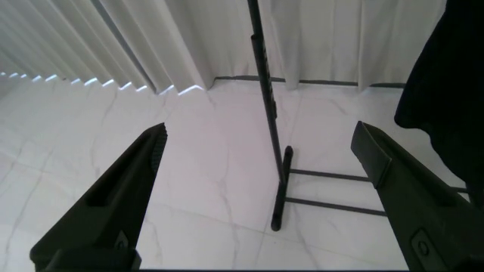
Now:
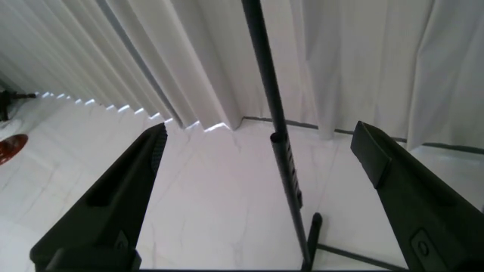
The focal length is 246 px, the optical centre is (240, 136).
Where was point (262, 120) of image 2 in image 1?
[233, 79]
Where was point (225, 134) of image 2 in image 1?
[200, 95]
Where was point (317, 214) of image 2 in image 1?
[288, 147]
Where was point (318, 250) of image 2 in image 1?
[291, 174]
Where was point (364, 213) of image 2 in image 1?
[327, 143]
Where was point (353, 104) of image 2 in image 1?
[313, 55]
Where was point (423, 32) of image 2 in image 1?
out of view
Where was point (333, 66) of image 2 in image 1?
[295, 20]
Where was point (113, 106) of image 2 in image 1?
[78, 80]
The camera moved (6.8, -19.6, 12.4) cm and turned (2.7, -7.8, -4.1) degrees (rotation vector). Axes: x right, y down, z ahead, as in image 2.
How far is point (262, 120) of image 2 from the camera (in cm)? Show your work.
Same point in image 1: (233, 79)
Lens distortion: small
Corrected for the turn = (233, 79) rotated by (-2.7, 7.8, 4.1) degrees = (270, 92)
Disparity in y = 92 - 120 = -28 px
Pixels from centre = 92 - 136 = -44 px
Depth = (focal length * move down - pixels from centre * move ahead) / disparity = (246 * (-19.6) - (-44) * 12.4) / (-28) = (-4821.6 - (-545.6)) / (-28) = -4276 / (-28) = 152.7 cm
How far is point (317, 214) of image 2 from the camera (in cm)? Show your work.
Same point in image 1: (288, 147)
Lens distortion: small
Corrected for the turn = (288, 147) rotated by (-2.7, 7.8, 4.1) degrees = (323, 164)
Disparity in y = 164 - 214 = -50 px
Pixels from centre = 164 - 136 = 28 px
Depth = (focal length * move down - pixels from centre * move ahead) / disparity = (246 * (-19.6) - 28 * 12.4) / (-50) = (-4821.6 - 347.2) / (-50) = -5168.8 / (-50) = 103.4 cm
